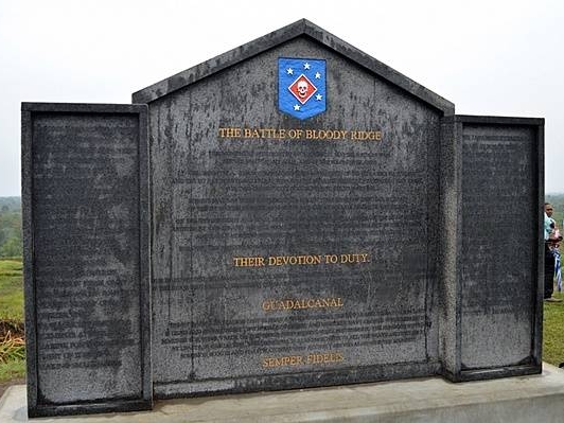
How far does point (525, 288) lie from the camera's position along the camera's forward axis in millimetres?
4953

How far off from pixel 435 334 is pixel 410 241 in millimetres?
749

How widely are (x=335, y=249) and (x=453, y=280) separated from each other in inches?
36.0

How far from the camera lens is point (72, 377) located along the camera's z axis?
4.04 meters

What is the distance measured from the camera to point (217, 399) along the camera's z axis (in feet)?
14.2

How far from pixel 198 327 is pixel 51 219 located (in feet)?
3.96

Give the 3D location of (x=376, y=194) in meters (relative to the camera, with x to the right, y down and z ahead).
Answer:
(0.70, -0.12, 4.70)

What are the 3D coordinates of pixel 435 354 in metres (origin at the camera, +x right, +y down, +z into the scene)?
(1.17, 1.09, 4.90)

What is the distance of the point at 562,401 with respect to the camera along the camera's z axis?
463 centimetres

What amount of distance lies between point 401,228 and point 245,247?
47.3 inches

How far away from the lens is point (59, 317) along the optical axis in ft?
13.1

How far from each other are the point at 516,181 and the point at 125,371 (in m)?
3.17

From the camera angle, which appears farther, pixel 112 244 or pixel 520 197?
pixel 520 197

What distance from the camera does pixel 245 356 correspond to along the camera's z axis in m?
4.46

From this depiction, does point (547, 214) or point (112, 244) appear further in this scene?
point (547, 214)

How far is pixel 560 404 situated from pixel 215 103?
128 inches

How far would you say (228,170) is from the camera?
4365 millimetres

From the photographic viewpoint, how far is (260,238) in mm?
4451

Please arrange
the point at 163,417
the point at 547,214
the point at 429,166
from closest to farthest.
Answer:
the point at 163,417, the point at 429,166, the point at 547,214

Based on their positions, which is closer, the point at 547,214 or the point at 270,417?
the point at 270,417

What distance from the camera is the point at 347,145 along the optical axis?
15.2ft

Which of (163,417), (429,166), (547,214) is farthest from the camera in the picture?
(547,214)

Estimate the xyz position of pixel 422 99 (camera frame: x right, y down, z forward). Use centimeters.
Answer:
(104, -83, 475)
